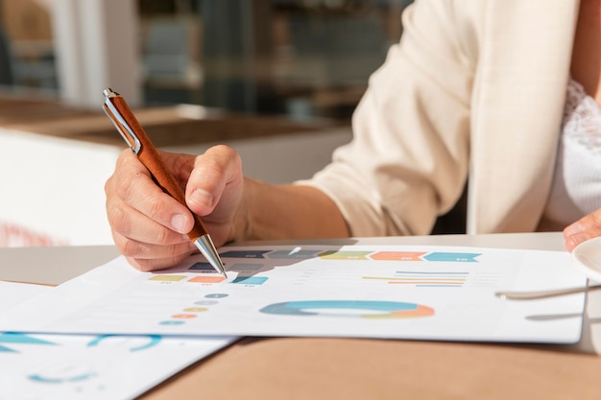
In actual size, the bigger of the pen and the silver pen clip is the pen.
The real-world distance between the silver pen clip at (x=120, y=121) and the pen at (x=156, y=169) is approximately 37 mm.
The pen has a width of 10 mm.
